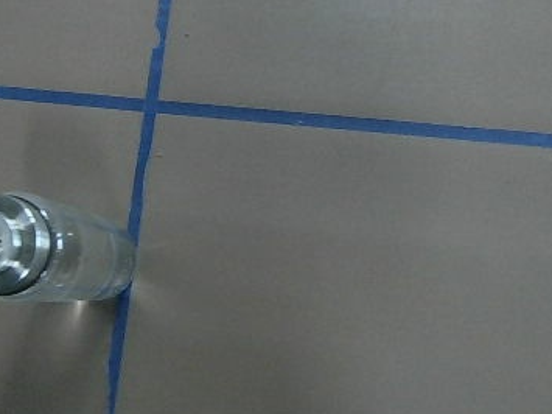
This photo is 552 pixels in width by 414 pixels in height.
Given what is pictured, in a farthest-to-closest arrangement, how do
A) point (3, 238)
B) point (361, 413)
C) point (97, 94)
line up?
1. point (97, 94)
2. point (361, 413)
3. point (3, 238)

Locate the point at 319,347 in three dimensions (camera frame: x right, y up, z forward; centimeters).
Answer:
(3.0, -9.8, 50.6)

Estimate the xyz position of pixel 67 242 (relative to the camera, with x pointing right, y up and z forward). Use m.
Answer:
(-0.116, -0.020, 0.398)

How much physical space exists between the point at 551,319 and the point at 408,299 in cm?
9.6

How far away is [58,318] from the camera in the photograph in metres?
0.519

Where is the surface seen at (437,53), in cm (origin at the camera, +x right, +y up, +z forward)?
(11.7, 11.1, 52.4)

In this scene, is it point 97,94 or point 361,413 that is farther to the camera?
point 97,94

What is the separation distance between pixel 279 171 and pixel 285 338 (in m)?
0.118

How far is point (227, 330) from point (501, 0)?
30.9cm

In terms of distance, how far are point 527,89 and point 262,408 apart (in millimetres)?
292

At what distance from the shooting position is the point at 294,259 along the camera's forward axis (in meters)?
0.514

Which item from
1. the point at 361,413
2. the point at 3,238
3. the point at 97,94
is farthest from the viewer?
the point at 97,94

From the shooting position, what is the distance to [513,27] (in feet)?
1.714

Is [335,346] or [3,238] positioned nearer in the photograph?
[3,238]

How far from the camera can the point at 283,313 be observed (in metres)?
0.510

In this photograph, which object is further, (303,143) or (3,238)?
(303,143)

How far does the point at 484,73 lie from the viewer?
520 mm

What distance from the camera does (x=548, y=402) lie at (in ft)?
1.621

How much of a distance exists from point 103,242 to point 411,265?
0.212 metres

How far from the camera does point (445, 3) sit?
20.77 inches

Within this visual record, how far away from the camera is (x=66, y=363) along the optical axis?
51.5 cm

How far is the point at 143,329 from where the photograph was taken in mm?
515

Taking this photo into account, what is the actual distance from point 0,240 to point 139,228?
0.581 ft
